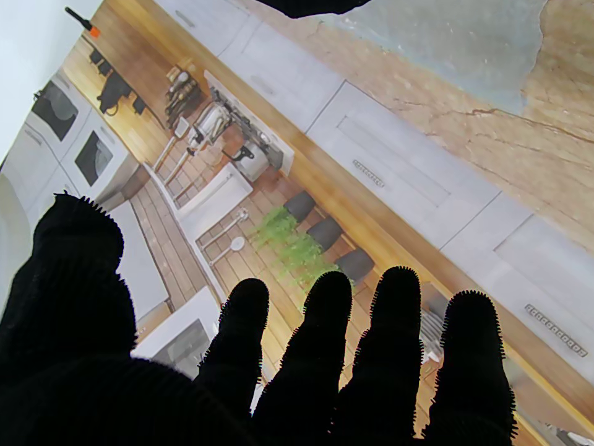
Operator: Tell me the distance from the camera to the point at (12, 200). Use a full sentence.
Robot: The distance between the lens and the point at (12, 200) is 42.5 in.
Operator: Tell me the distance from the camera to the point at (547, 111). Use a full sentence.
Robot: The distance between the lens and the point at (547, 111) is 11.0 in.
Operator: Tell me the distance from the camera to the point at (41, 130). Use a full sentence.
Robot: The distance between the lens and the point at (41, 130) is 42.0 in.
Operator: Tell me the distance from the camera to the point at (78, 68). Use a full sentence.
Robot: The distance between the lens and the point at (78, 68) is 40.1 in.
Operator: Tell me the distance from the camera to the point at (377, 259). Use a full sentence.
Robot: The distance between the lens and the point at (377, 259) is 21.6 in.
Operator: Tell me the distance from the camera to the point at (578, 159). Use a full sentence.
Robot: The distance between the lens and the point at (578, 159) is 11.6 in.
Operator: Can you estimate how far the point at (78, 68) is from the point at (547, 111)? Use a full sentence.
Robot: The point at (78, 68) lies at a distance from the point at (547, 111) of about 47.3 in.
